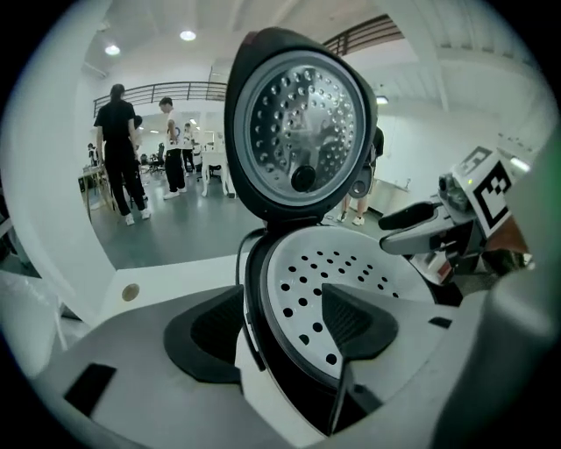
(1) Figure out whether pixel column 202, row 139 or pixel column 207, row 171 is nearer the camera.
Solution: pixel column 207, row 171
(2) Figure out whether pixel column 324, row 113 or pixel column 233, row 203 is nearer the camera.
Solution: pixel column 324, row 113
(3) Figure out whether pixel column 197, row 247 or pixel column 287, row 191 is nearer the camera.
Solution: pixel column 287, row 191
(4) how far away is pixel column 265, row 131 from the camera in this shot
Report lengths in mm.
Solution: 139 millimetres
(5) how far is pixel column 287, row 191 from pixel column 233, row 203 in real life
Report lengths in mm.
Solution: 2043 millimetres
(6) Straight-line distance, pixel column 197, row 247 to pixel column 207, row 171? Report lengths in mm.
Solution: 1607 millimetres
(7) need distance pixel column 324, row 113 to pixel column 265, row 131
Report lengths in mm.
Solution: 97 millimetres
